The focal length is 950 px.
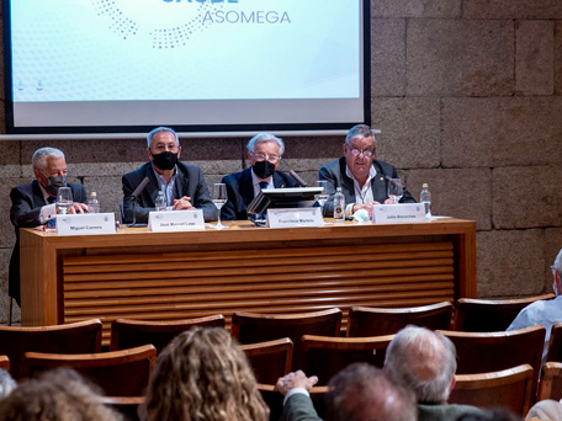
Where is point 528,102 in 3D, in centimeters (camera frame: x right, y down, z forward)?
(187, -82, 735)

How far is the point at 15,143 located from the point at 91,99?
1.93 feet

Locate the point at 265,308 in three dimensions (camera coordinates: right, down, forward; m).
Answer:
(-0.08, 0.49, 4.78)

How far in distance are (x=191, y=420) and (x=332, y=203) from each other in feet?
11.7

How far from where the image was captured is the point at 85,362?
9.75 feet

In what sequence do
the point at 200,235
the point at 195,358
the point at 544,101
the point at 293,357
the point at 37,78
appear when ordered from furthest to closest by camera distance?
the point at 544,101, the point at 37,78, the point at 200,235, the point at 293,357, the point at 195,358

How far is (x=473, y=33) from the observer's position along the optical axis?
23.5 ft

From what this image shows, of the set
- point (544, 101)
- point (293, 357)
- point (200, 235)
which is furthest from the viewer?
point (544, 101)

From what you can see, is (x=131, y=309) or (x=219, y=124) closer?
(x=131, y=309)

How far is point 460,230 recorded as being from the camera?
503 cm

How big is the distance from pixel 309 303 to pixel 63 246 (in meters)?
1.28

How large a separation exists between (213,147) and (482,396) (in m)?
4.10

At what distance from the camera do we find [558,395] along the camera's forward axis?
3005 mm

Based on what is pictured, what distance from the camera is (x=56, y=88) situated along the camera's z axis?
625 cm

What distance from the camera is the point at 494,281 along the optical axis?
7.33m

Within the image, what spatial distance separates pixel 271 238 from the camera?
185 inches

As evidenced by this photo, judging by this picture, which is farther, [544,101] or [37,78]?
[544,101]

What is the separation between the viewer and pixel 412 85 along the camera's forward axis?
706cm

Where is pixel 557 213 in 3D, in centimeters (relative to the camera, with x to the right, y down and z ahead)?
(213, 2, 749)

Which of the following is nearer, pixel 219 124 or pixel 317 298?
pixel 317 298

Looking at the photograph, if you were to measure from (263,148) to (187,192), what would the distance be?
0.53 meters

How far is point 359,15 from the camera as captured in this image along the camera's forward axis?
6844 millimetres

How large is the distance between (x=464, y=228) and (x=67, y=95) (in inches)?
111
